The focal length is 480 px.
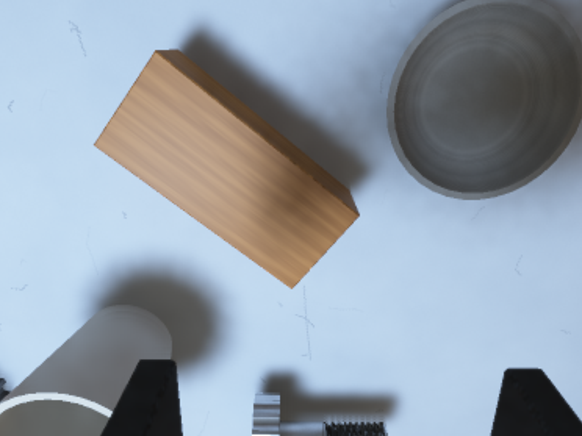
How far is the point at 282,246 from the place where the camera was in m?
0.196

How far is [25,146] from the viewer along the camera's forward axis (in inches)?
8.70

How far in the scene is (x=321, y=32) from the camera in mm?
206

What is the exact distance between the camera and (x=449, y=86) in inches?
8.26

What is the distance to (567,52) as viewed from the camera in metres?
0.195

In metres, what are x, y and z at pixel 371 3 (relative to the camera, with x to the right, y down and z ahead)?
(0.033, -0.087, 0.203)

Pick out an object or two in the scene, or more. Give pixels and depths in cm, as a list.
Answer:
- cup [60, 430]: 21.7 cm
- bowl [487, 96]: 21.1 cm
- block [227, 167]: 18.5 cm

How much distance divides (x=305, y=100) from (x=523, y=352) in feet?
0.582

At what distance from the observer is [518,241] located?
238mm

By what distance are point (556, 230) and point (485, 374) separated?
87 millimetres

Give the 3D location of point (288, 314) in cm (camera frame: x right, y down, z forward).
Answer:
(-0.1, 5.1, 25.0)

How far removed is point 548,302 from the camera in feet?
0.816

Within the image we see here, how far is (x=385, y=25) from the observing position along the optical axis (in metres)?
0.206
